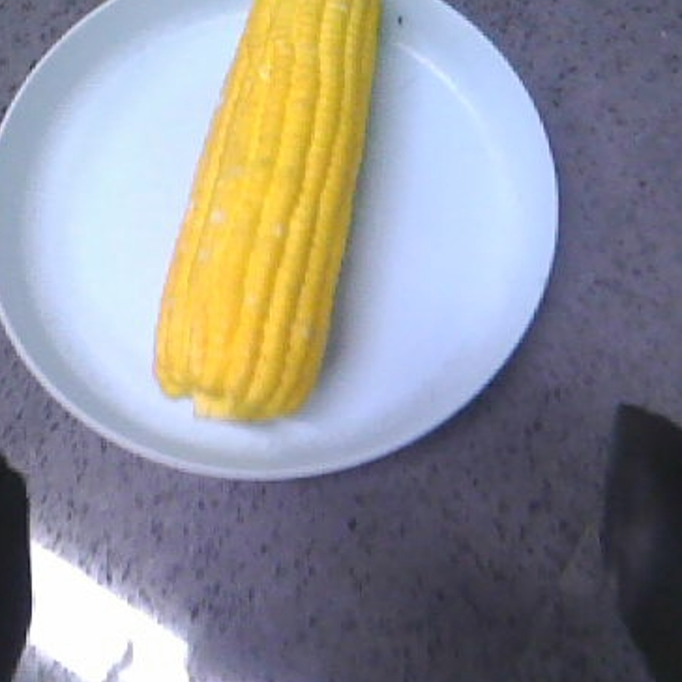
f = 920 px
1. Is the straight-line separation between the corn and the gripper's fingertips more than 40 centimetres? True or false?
False.
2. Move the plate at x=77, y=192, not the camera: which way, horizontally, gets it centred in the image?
Right.
